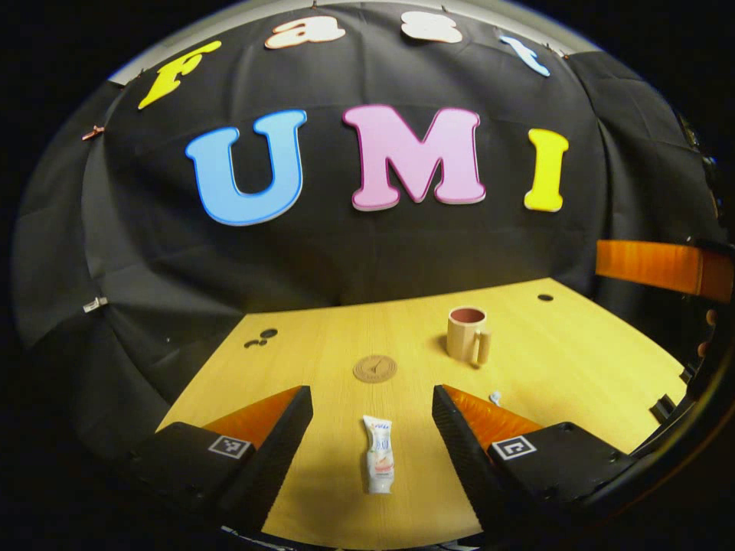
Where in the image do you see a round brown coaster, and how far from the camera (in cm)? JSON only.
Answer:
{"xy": [376, 370], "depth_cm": 44.3}

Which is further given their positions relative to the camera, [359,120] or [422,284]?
[422,284]

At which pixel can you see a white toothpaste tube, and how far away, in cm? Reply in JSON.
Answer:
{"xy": [379, 454], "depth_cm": 23.8}

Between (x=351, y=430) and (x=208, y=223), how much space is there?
637 mm

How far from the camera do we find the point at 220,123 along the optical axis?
0.436 meters

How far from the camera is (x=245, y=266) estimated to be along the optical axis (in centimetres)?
62.8

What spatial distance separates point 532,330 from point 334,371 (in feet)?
1.517

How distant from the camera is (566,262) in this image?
26.15 inches

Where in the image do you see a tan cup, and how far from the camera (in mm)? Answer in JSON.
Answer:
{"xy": [468, 334], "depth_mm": 414}

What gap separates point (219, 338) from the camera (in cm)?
66.1

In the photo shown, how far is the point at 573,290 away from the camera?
0.699 meters

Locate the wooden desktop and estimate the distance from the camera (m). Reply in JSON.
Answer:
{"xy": [574, 368], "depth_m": 0.316}

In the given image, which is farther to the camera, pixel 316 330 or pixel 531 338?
pixel 316 330

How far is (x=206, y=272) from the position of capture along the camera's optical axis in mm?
608

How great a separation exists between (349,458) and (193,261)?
26.59 inches

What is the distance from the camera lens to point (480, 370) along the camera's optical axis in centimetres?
39.4

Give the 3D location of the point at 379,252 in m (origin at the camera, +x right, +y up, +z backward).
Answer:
(0.031, 0.070, -0.645)

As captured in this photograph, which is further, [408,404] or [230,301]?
[230,301]

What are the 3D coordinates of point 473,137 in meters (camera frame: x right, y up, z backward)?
(0.271, 0.413, -0.502)

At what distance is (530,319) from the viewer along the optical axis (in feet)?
1.684

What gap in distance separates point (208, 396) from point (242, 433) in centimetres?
44.5
